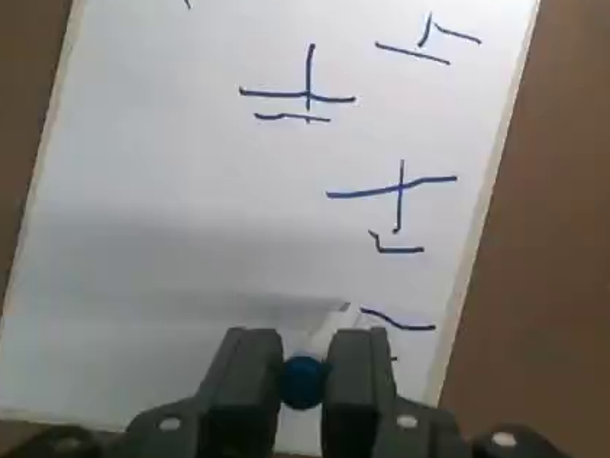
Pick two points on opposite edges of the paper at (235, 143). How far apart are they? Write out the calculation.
Actual size ≈ 22.1 cm
Endpoints: (51, 100), (489, 202)
Size in the image = √((489 − 51)² + (202 − 100)²) = 450 px
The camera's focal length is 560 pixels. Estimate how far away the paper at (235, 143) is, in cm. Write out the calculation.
Depth = focal length × actual size ÷ size in the image = 560 × 22.1 ÷ 450 = 27.5 cm
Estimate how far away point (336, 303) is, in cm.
28.7
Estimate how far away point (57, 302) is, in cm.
25.9
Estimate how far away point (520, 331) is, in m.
0.31
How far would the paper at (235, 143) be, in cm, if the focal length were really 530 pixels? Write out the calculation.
Depth = focal length × actual size ÷ size in the image = 530 × 22.1 ÷ 450 = 26.0 cm
